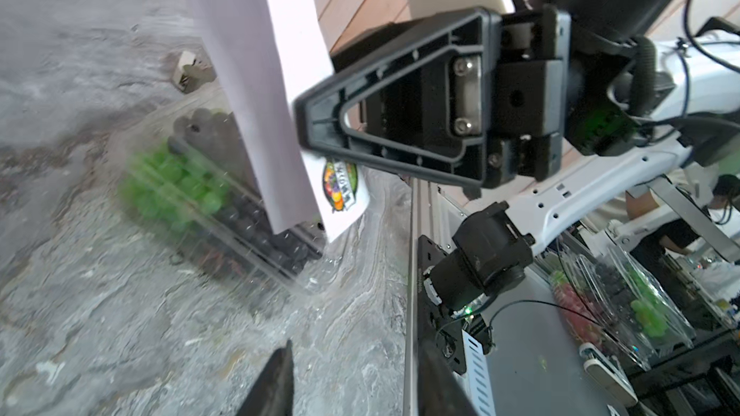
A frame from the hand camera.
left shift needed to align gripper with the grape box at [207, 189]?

yep

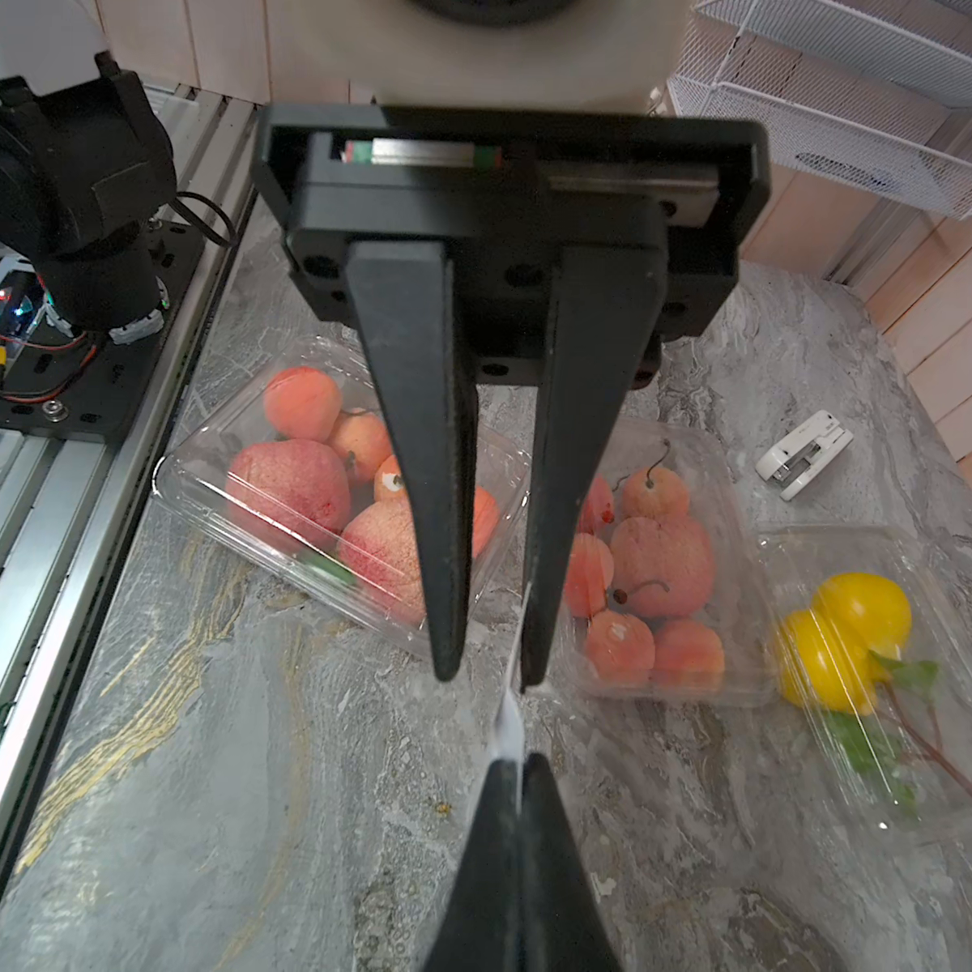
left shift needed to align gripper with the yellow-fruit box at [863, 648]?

nope

